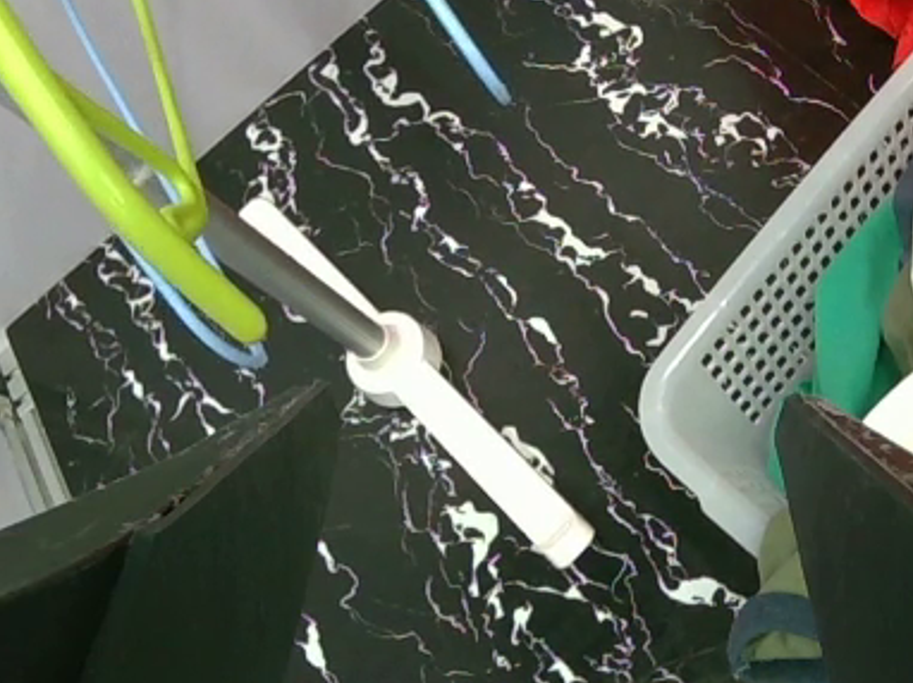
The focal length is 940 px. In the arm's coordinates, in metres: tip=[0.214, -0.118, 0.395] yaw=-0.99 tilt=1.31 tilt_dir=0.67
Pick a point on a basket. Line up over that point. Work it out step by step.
Basket: pixel (715, 385)
Spot straight below the gripper: (803, 625)
Gap right in the image ≈ -0.026 m
Gap up in the image ≈ 0.109 m
Image right, in the arm's axes = (cos(yaw), sin(yaw)) = (cos(-0.99), sin(-0.99)) = (0.549, -0.836)
Image up, in the arm's axes = (-sin(yaw), cos(yaw)) = (0.836, 0.549)
Move = gap right × image right + gap up × image up = -0.026 × (0.549, -0.836) + 0.109 × (0.836, 0.549) = (0.077, 0.082) m
New position = tip + move = (0.214, -0.118) + (0.077, 0.082) = (0.291, -0.036) m
Length of the move = √(0.077² + 0.082²) = 0.112 m
Lined up before moving (within 0.02 m)? 0.112 ≥ 0.02, so no
